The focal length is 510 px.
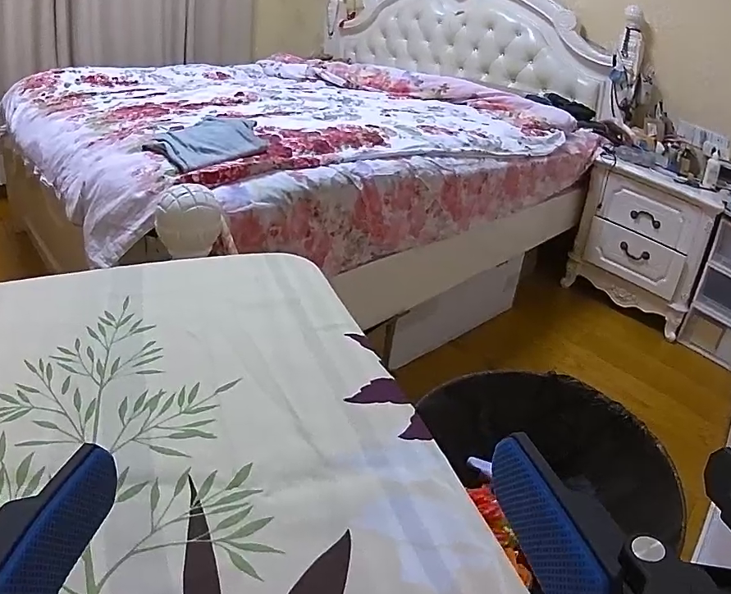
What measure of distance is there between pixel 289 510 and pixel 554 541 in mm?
188

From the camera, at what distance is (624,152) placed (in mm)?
1716

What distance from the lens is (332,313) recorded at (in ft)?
1.377

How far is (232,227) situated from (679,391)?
1.484 m

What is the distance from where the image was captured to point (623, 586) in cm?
6.5

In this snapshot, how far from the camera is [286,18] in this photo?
3.111 m

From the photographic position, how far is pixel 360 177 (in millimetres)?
894

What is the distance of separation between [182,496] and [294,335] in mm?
169

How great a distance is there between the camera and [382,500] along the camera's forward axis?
25.8 centimetres

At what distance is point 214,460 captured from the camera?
0.864 ft

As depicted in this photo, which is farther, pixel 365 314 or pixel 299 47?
pixel 299 47

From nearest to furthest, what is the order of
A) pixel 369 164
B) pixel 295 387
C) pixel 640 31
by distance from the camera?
pixel 295 387 → pixel 369 164 → pixel 640 31

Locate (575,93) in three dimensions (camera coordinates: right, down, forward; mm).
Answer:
(960, -896, 1989)

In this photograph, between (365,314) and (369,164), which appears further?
(365,314)

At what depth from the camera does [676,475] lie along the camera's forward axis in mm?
371

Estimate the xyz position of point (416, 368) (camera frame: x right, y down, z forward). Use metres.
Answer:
(0.143, 0.198, 1.393)

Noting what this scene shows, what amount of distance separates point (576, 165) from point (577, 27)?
0.839 meters

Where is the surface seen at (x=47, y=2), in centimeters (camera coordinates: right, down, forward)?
(-165.6, -163.4, 198.4)

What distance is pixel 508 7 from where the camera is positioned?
2066mm

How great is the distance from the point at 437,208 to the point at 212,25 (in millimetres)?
2561

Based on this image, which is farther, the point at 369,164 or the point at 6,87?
the point at 6,87

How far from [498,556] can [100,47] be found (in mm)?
3057

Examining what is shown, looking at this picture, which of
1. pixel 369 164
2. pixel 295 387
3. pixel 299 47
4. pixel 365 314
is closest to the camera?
pixel 295 387
